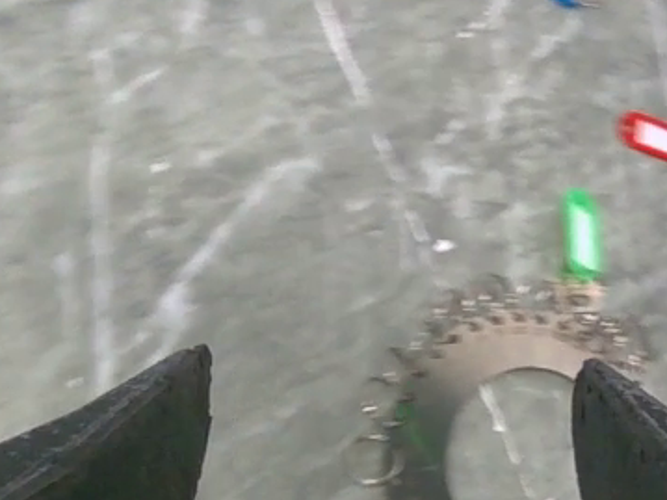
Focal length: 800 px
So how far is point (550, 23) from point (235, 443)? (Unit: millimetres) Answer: approximately 282 mm
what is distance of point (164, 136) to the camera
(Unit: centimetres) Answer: approximately 35.5 cm
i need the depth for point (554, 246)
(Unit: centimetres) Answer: approximately 38.0 cm
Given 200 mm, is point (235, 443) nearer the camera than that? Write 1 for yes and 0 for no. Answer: 0
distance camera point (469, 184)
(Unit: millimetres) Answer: approximately 382 mm
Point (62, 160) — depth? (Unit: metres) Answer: approximately 0.341 m
